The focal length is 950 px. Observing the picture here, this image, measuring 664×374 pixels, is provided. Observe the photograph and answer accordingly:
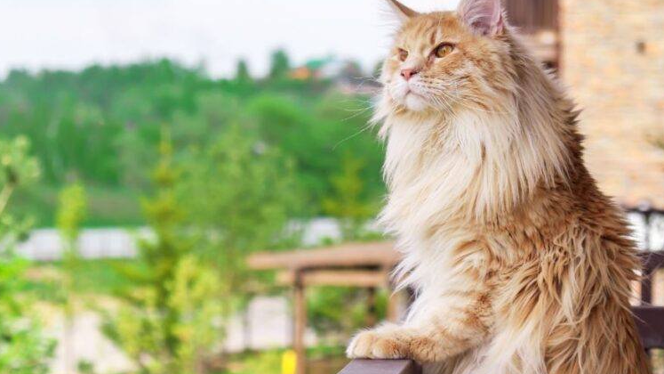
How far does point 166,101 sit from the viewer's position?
96.4ft

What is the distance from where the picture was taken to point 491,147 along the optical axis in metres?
1.54

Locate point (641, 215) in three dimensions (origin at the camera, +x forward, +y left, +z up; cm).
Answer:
(561, -181, -17)

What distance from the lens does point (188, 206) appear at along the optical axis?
19.5 meters

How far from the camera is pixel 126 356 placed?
63.1 feet

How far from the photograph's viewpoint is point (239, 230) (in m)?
19.9

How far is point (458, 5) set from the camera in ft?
5.48

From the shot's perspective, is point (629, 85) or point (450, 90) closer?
point (450, 90)

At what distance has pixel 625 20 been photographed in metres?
9.71

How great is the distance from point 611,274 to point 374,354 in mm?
396

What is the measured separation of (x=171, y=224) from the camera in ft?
62.8

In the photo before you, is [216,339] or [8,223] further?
[216,339]

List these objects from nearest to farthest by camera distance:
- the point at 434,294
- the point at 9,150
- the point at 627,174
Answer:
1. the point at 434,294
2. the point at 9,150
3. the point at 627,174

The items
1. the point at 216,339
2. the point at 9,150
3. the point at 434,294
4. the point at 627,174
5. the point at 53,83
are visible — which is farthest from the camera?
the point at 53,83

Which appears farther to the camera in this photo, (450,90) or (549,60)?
(549,60)

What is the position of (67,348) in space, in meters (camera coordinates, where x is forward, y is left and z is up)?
(21.46, 6.00, -3.66)

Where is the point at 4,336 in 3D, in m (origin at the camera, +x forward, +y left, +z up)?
(5.32, 1.84, -0.84)

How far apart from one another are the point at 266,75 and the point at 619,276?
31.0 metres

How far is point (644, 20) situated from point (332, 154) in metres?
18.2

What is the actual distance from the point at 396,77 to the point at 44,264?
2349 cm

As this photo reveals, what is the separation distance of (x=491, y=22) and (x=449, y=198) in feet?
1.04

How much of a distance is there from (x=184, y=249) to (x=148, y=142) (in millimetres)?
9834

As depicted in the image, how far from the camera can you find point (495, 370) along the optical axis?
1433mm
